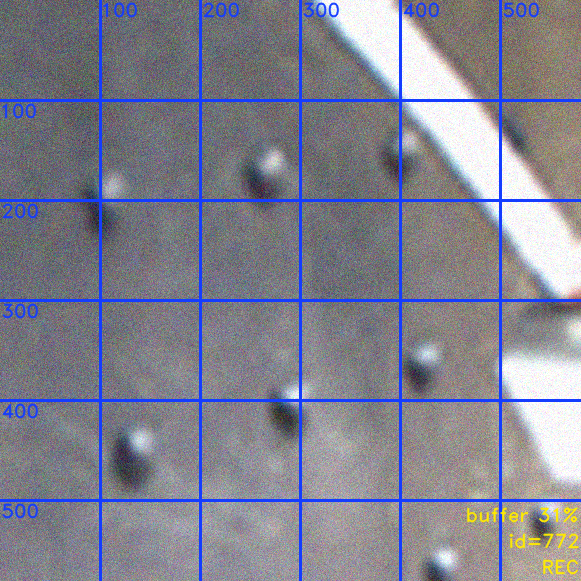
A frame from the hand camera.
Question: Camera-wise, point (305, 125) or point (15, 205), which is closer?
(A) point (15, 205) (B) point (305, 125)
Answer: (A) point (15, 205)

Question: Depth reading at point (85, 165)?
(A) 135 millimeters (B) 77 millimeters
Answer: (A) 135 millimeters

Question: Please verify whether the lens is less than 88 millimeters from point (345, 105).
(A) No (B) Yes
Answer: (A) No

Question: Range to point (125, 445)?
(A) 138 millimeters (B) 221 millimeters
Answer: (A) 138 millimeters

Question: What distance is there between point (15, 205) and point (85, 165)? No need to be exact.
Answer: 10 millimeters

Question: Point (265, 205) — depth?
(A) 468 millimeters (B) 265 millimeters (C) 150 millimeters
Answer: (C) 150 millimeters

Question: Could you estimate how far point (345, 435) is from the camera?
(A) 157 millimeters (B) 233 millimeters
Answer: (A) 157 millimeters

